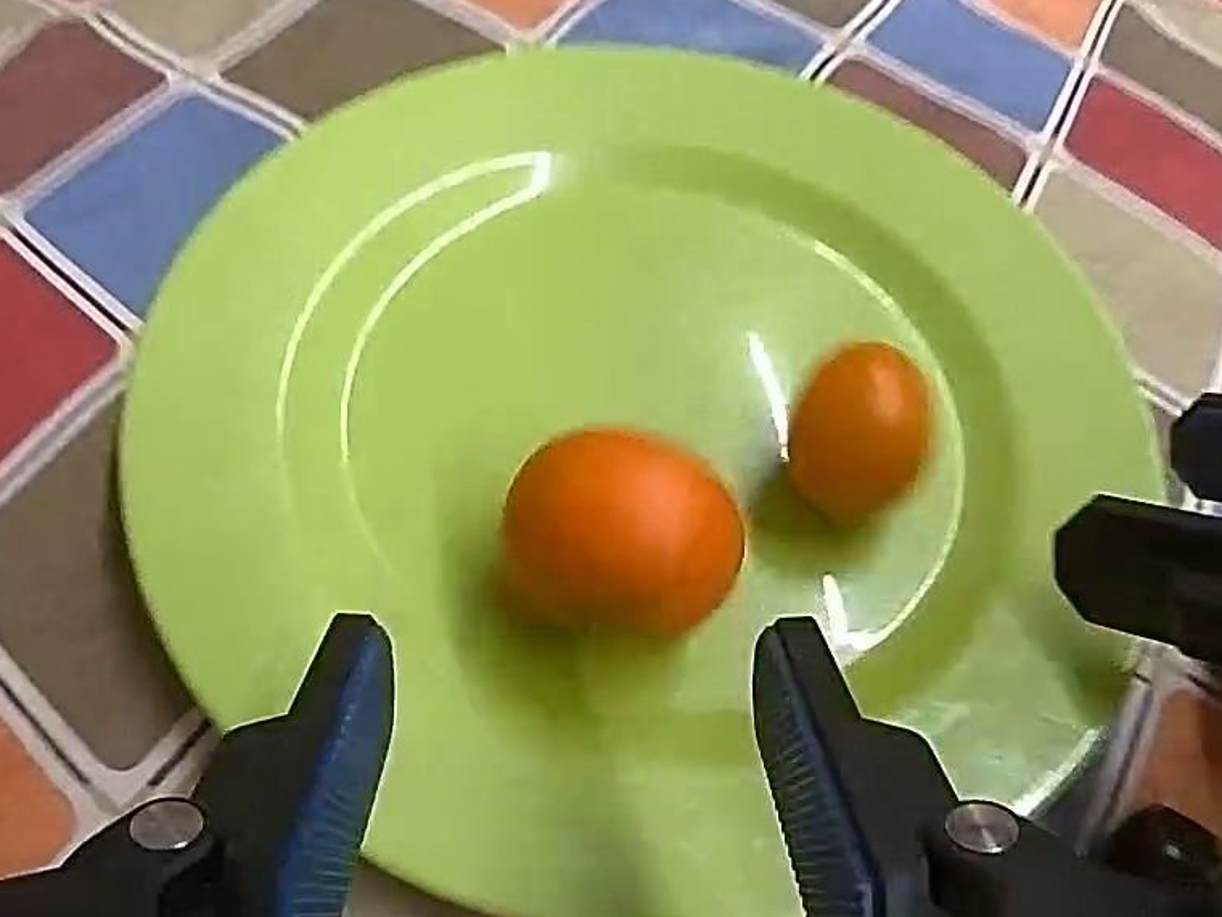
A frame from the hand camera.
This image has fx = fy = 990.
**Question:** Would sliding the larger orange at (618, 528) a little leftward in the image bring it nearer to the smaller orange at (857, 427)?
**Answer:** No.

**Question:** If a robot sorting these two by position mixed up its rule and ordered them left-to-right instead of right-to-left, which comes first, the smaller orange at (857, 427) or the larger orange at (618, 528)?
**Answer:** The larger orange.

